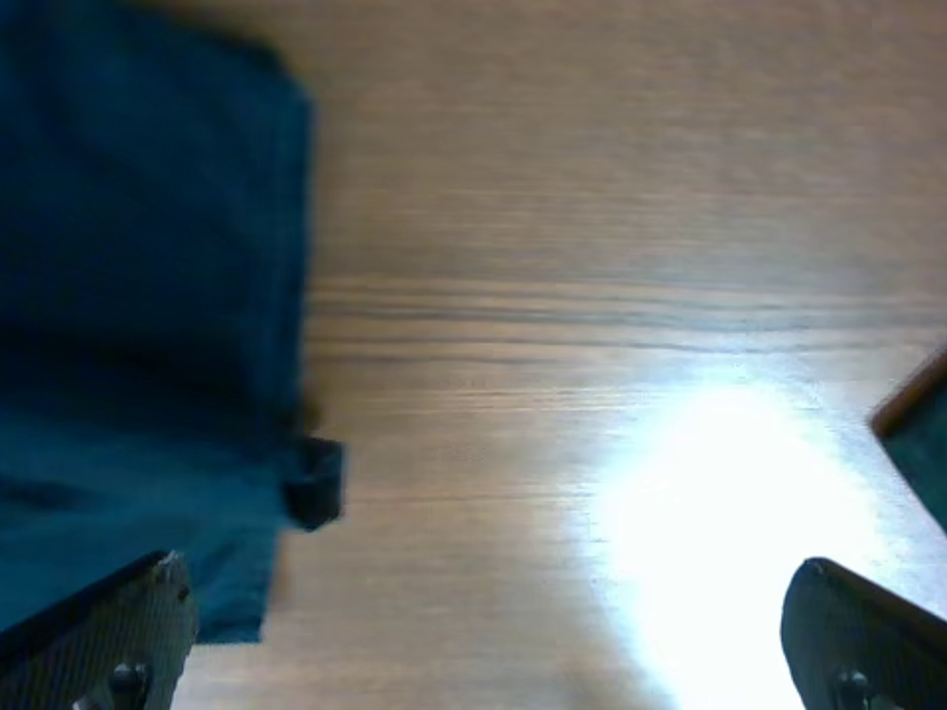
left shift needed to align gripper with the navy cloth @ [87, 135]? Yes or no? yes
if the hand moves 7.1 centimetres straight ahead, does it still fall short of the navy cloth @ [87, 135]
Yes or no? yes
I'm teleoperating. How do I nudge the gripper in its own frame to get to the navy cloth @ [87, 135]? left by 15.1 centimetres; up by 4.7 centimetres; forward by 17.7 centimetres
